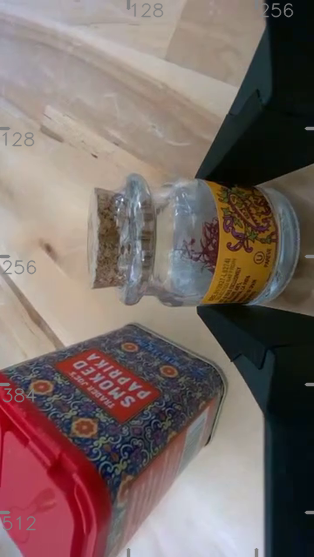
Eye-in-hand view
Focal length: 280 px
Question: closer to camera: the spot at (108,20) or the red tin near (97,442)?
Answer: red tin near (97,442)

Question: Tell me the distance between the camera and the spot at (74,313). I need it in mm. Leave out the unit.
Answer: 188

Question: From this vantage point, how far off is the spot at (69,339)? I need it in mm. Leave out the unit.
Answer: 194

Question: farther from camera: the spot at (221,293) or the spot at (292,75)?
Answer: spot at (221,293)

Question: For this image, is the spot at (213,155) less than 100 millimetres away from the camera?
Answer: yes

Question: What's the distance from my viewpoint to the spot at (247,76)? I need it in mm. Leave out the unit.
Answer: 65

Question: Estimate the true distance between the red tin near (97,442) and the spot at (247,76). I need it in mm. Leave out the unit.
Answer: 101

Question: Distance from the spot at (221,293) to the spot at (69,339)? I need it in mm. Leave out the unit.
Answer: 143

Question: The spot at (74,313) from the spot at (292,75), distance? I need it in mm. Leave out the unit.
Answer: 172

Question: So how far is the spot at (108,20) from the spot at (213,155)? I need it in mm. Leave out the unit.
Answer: 124

